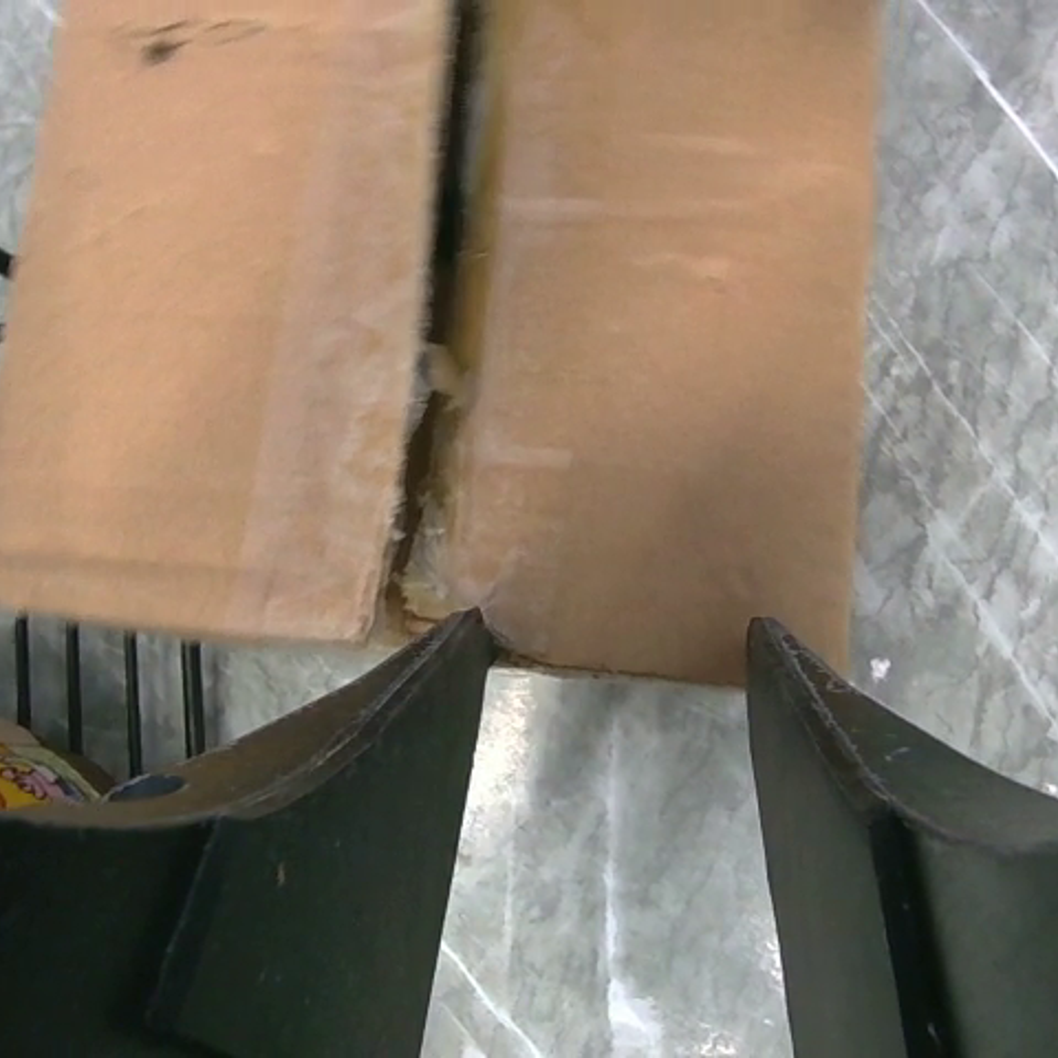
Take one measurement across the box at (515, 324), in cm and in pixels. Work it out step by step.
Physical size ≈ 16.1 cm
Endpoints: (13, 295), (860, 345)
Size in the image = √((860 - 13)² + (345 - 295)²) = 848 px
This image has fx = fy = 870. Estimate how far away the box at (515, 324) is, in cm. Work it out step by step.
Distance = focal length × physical size / size in the image = 870 × 16.1 / 848 = 16.5 cm
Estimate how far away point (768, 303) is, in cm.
16.3
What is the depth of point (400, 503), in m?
0.151
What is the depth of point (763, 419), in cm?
16.0
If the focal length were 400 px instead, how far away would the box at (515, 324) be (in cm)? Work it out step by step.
Distance = focal length × physical size / size in the image = 400 × 16.1 / 848 = 7.6 cm
